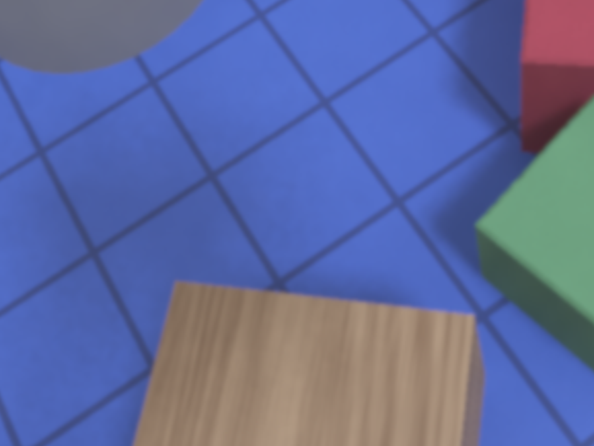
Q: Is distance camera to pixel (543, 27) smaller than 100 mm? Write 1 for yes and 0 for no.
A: 0
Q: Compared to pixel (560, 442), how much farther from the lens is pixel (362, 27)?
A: 41 mm
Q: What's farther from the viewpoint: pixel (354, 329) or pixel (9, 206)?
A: Pixel (9, 206)
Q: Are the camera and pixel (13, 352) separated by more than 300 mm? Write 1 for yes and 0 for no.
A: 0
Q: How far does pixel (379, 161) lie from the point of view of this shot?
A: 198 mm
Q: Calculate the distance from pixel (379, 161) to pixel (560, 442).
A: 69 mm
